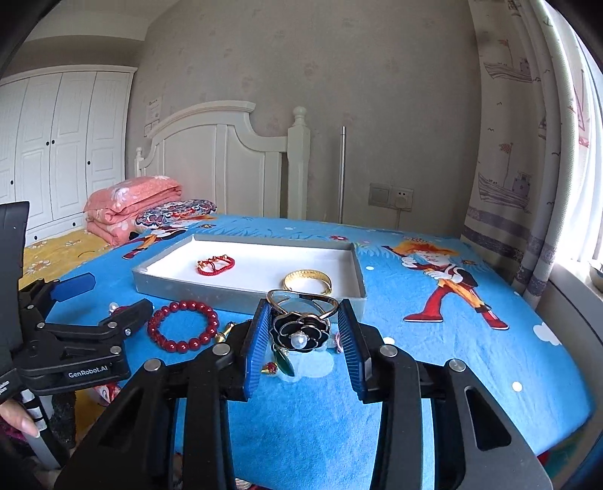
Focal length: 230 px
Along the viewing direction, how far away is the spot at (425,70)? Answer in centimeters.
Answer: The camera is 61.9 cm from the spot at (425,70).
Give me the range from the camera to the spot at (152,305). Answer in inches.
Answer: Maybe 6.2 in.
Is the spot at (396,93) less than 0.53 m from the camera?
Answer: Nope.
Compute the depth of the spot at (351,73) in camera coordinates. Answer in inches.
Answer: Roughly 29.7 in from the viewpoint.
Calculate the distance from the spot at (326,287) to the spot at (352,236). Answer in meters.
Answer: Looks like 0.255 m.
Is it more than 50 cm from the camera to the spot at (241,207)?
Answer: Yep.
